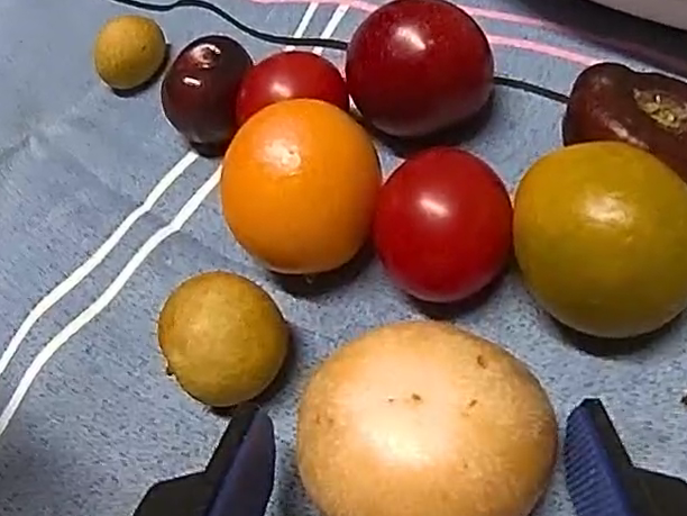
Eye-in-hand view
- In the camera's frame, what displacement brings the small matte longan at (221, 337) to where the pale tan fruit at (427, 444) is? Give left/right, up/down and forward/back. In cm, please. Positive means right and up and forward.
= 4.0, -1.2, -2.6
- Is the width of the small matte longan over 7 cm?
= No.
